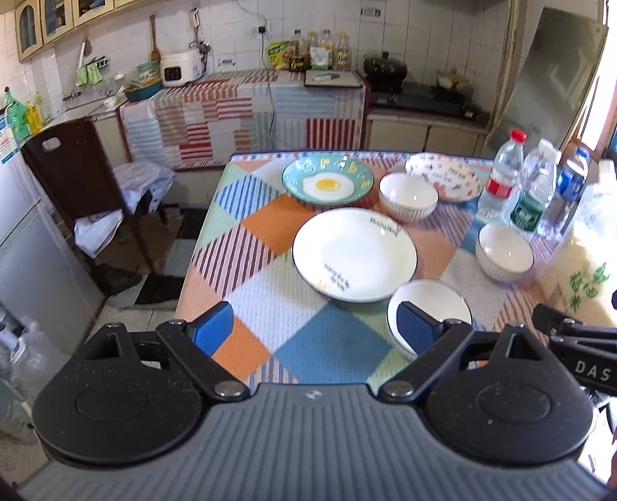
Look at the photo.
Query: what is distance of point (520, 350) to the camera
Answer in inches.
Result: The z-distance from the camera to point (520, 350) is 2.9 inches.
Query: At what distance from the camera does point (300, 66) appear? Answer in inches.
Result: Seen from the camera, point (300, 66) lies at a depth of 57.6 inches.
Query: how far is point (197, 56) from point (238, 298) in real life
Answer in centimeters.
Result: The actual distance between point (238, 298) and point (197, 56) is close to 160.2 centimeters.
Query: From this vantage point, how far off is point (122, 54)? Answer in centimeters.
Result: Looking through the camera, point (122, 54) is about 134.8 centimeters away.
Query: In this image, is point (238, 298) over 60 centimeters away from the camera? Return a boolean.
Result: false
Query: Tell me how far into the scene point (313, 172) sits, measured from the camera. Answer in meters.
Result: In camera coordinates, point (313, 172) has a depth of 0.677 meters.
